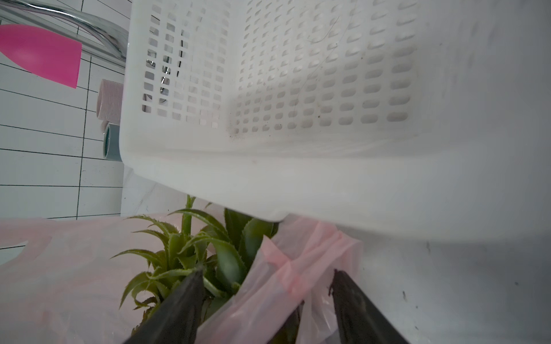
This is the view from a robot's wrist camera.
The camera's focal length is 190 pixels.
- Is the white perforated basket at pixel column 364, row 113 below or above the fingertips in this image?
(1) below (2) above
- (2) above
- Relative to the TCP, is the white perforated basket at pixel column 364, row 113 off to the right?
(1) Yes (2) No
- (1) Yes
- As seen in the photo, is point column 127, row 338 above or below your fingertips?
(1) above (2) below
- (2) below
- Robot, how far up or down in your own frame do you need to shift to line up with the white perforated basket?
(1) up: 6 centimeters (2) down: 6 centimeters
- (1) up: 6 centimeters
